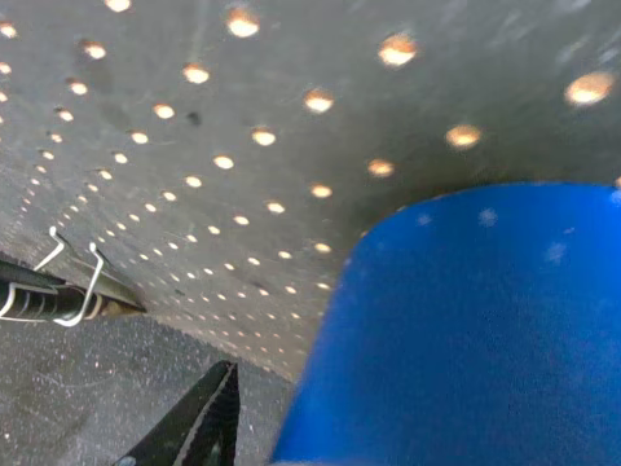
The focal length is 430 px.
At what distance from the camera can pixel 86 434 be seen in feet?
0.907

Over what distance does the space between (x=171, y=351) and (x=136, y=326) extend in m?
0.036

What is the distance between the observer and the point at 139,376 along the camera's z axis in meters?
0.296

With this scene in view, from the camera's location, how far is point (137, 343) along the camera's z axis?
310 mm

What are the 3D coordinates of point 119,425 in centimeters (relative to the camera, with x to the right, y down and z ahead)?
(-12.9, 12.9, 27.9)

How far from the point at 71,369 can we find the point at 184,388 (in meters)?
0.088

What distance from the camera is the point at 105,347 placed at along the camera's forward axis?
309 millimetres

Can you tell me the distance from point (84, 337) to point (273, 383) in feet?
0.496

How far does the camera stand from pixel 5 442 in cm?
27.6

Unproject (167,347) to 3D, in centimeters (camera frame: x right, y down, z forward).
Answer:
(-10.5, 8.4, 30.7)

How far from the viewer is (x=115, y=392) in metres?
0.291

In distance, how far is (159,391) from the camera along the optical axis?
0.290 meters

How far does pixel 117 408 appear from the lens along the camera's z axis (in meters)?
0.285

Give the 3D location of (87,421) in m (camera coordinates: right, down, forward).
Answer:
(-0.152, 0.128, 0.281)

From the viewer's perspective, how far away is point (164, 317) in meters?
0.297
